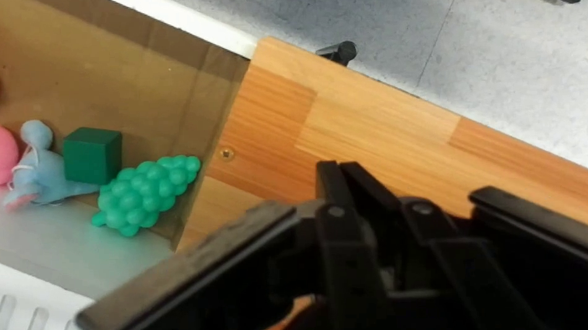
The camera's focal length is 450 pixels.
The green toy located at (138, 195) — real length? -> Approx. 6.7 cm
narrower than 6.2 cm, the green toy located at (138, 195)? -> Yes
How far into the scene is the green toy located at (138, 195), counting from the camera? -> Approx. 30.2 cm
